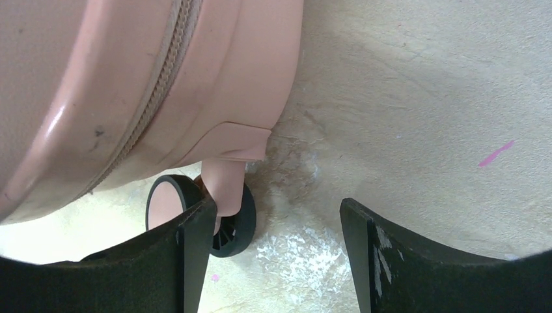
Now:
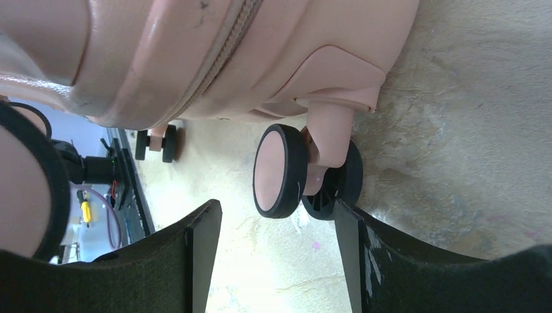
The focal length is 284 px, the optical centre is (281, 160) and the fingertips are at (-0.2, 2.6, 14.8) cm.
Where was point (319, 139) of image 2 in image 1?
[216, 193]
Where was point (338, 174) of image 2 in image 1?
[234, 217]
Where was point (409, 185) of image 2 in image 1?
[292, 220]
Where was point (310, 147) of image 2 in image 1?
[206, 196]
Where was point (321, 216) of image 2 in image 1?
[221, 254]
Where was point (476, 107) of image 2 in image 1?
[338, 157]
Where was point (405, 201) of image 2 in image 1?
[290, 234]
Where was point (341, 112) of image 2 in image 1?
[234, 167]
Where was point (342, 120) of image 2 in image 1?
[235, 174]
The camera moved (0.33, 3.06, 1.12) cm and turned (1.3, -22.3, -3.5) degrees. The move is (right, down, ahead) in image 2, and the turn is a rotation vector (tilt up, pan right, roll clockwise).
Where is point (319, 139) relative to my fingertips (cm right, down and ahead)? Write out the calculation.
In image 1: (216, 193)
Lens distortion: small
Corrected for the turn = (216, 193) rotated by (-1.3, 22.3, 3.5) degrees = (326, 199)
Shift in y = 199 − 139 = 60 px
Pixels from centre = 199 − 160 = 39 px
Depth = (focal length × move down − pixels from centre × move ahead) / shift = (284 × 3.06 − 39 × 1.12) / 60 = (869.04 − 43.68) / 60 = 825.36 / 60 = 13.8 cm
Right of the camera = (x − centre x) × depth / focal length = (319 − 281) × 13.8 / 284 = 1.8 cm
Down from the camera = (y − centre y) × depth / focal length = (139 − 160) × 13.8 / 284 = -1.0 cm
From the fingertips = (right, down, depth) − fingertips = (1.8, -1.0, 13.8) − (-0.2, 2.6, 14.8) = (2.0, -3.6, -1.0) cm
Between the fingers? no
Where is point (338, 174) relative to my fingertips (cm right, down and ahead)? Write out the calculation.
In image 1: (234, 217)
Lens distortion: small
Corrected for the turn = (234, 217) rotated by (-1.3, 22.3, 3.5) degrees = (342, 225)
Shift in y = 225 − 174 = 51 px
Pixels from centre = 225 − 160 = 65 px
Depth = (focal length × move down − pixels from centre × move ahead) / shift = (284 × 3.06 − 65 × 1.12) / 51 = (869.04 − 72.8) / 51 = 796.24 / 51 = 15.6 cm
Right of the camera = (x − centre x) × depth / focal length = (338 − 281) × 15.6 / 284 = 3.1 cm
Down from the camera = (y − centre y) × depth / focal length = (174 − 160) × 15.6 / 284 = 0.8 cm
From the fingertips = (right, down, depth) − fingertips = (3.1, 0.8, 15.6) − (-0.2, 2.6, 14.8) = (3.3, -1.8, 0.8) cm
Between the fingers? no
